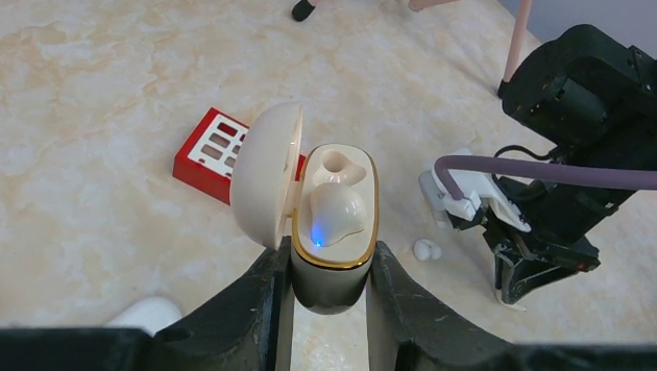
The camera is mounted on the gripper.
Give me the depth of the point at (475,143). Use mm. Maybe 551 millimetres.
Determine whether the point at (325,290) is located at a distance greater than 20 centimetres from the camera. no
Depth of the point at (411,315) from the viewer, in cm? It's about 8.9 centimetres away.
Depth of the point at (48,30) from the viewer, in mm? The point at (48,30) sits about 422 millimetres away.
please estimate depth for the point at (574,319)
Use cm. 46.5 centimetres from the camera.
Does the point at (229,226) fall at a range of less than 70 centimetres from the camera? yes
